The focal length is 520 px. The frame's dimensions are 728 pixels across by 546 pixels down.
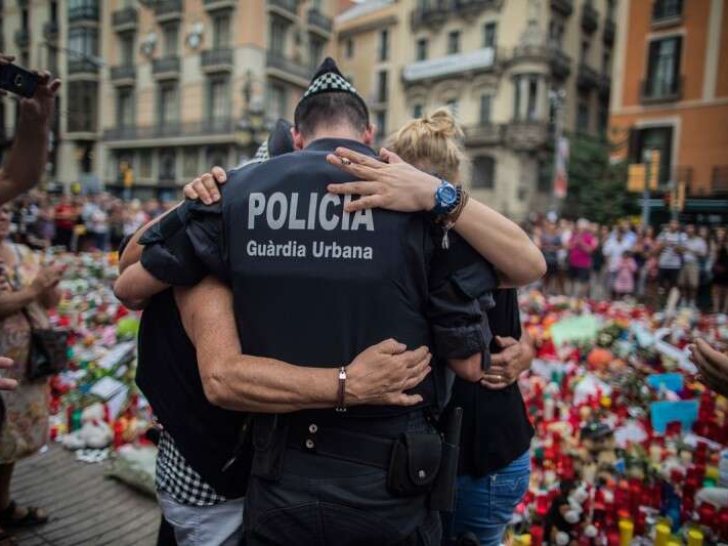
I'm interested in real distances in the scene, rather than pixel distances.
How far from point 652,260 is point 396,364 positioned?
13557 mm

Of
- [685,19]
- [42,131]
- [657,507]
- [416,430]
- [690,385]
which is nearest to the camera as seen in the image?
[416,430]

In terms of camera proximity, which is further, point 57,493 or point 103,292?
point 103,292

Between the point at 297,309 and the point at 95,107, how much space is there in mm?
34675

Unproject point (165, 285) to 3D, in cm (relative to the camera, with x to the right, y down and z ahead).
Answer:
(-62, 4, 161)

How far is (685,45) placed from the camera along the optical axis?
23479mm

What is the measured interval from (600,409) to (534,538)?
2130 mm

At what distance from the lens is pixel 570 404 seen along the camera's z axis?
471 centimetres

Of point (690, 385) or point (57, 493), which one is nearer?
point (57, 493)

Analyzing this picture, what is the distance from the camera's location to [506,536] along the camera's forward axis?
2826 millimetres

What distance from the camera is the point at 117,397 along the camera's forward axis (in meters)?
4.42

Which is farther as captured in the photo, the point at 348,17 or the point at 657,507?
the point at 348,17

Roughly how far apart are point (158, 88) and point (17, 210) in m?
28.8

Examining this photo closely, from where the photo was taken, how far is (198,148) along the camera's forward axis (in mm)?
34446

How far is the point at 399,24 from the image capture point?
3596 cm

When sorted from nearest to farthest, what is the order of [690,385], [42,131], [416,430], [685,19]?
[416,430] < [42,131] < [690,385] < [685,19]

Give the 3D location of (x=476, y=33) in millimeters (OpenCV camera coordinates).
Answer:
(6968, -14872, 32745)

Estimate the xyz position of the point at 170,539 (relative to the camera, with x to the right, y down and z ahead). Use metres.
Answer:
(-0.71, 0.98, 1.91)

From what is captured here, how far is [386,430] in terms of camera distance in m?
1.50

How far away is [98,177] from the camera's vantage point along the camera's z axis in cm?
3629

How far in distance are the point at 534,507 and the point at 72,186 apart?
29.8 m

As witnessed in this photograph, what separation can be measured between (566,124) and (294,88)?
58.7ft

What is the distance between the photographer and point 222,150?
1332 inches
